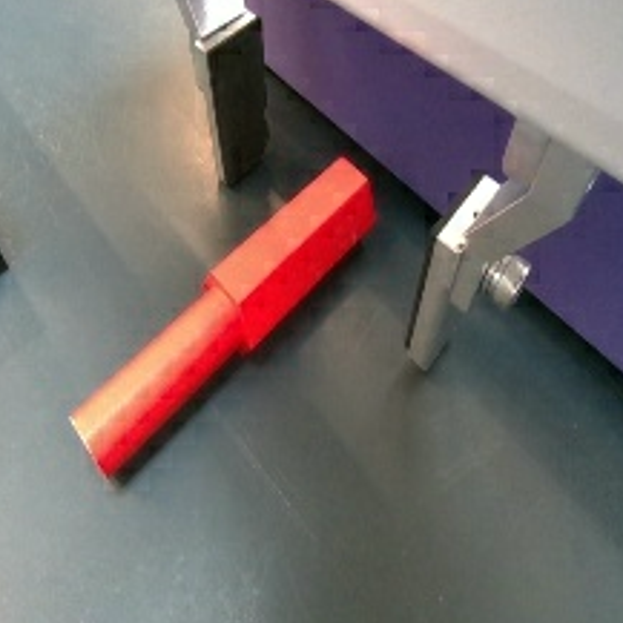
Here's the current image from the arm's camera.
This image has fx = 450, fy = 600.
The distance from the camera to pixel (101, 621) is 100 millimetres.
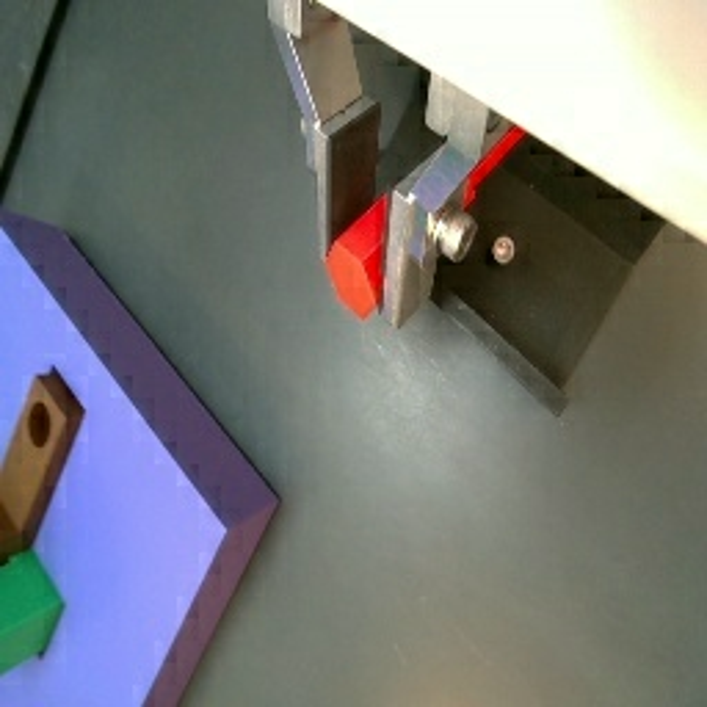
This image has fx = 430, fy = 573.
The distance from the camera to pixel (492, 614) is 208 millimetres.
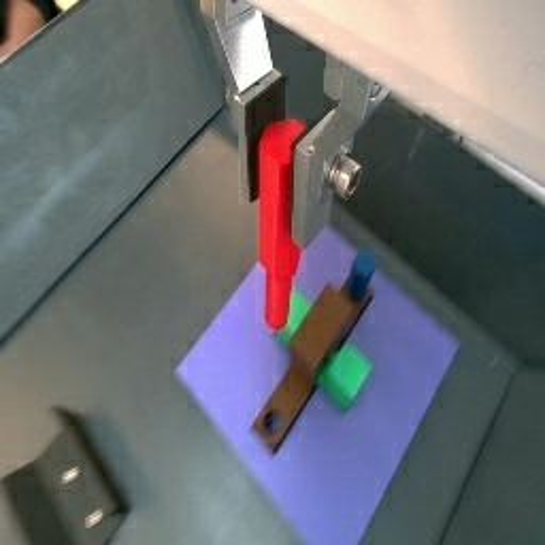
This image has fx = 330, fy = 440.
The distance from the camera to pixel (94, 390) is 436 millimetres.
